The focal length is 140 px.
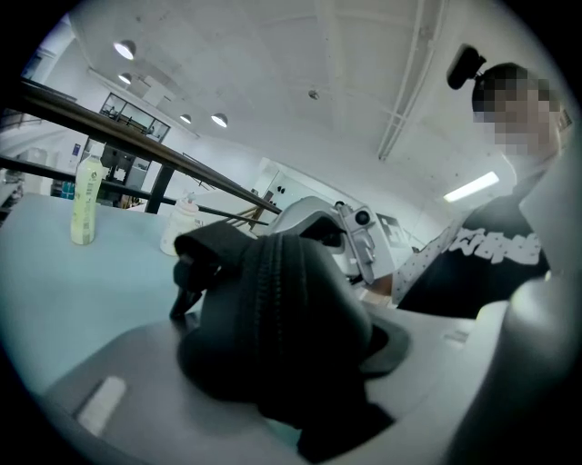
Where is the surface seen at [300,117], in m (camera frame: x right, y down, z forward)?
(0.151, -3.264, 3.220)

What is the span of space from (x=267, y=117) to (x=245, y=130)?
35.17 inches

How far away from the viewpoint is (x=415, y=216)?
2.77m

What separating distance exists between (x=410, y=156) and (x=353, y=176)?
1444mm

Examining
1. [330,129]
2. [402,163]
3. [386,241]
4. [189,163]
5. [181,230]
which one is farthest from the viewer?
[330,129]

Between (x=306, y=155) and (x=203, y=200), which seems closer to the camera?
(x=203, y=200)

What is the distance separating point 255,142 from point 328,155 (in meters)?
2.42

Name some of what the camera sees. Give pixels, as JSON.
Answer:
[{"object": "case", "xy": [273, 318]}]

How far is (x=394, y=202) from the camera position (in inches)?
115.24

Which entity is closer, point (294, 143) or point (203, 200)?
point (203, 200)

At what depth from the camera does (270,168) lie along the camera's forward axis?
17.020 ft

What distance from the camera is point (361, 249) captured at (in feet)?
0.49

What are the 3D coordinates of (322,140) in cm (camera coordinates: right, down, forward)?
(74.6, -253.8, 332.2)

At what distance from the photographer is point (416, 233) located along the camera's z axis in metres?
2.77

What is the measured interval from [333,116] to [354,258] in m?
3.89

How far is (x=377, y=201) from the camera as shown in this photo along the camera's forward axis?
3.04 metres

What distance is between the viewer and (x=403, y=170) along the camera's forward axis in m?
2.77

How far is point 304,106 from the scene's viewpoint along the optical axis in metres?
2.74
